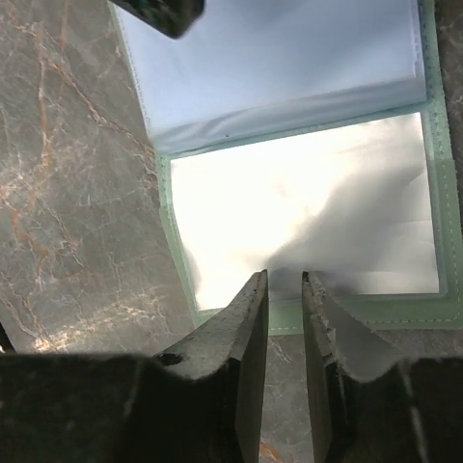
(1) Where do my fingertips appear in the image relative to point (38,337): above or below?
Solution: above
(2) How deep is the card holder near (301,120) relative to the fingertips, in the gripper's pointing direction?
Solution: 1.4 in
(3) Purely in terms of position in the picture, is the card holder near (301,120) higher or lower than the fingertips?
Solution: higher
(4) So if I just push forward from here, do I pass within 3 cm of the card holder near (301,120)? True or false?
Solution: false
